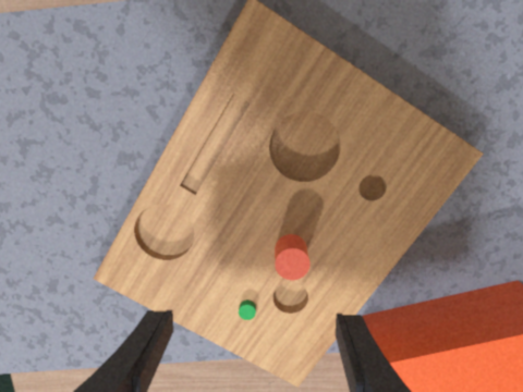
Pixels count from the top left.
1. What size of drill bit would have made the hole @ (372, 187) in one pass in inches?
0.6
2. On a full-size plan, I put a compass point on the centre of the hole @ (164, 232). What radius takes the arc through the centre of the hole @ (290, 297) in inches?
3.4
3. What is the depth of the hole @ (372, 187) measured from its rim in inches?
0.4
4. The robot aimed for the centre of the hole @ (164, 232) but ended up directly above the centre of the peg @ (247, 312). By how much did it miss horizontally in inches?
2.8
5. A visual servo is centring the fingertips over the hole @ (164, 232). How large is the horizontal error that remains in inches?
2.3
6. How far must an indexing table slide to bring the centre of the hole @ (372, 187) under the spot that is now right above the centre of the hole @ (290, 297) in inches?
3.3
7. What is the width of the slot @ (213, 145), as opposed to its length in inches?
0.4
